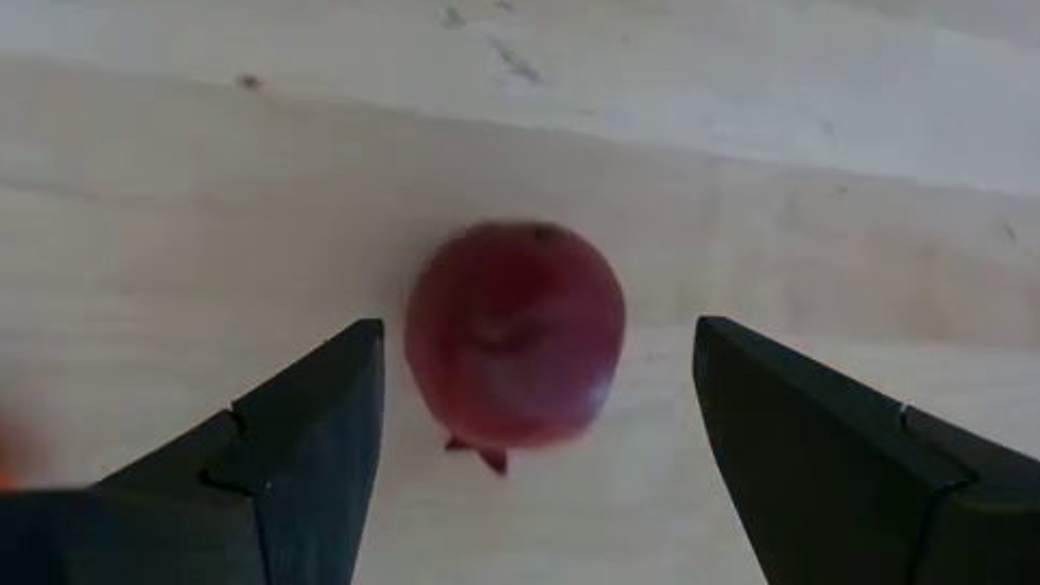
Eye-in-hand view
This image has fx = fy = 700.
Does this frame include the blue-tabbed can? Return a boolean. false
What is the depth value of the dark red round fruit? Answer in inches. 5.2 in
